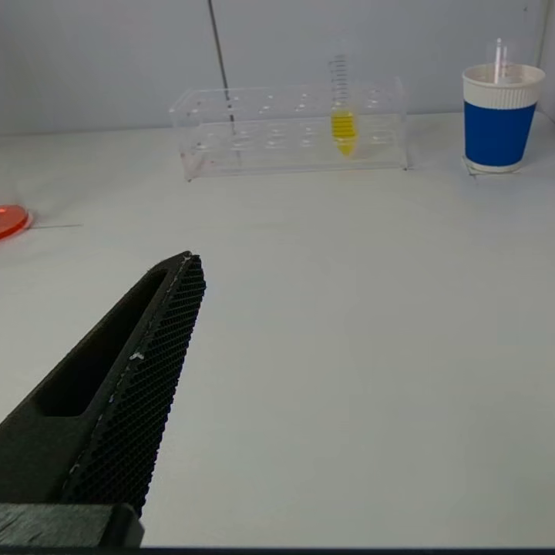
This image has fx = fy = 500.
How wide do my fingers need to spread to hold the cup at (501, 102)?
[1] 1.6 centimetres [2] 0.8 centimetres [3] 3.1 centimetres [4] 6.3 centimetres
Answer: 4
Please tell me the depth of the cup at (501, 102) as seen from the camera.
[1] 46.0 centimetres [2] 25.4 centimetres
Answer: 1
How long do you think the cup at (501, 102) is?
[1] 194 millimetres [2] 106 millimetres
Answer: 2
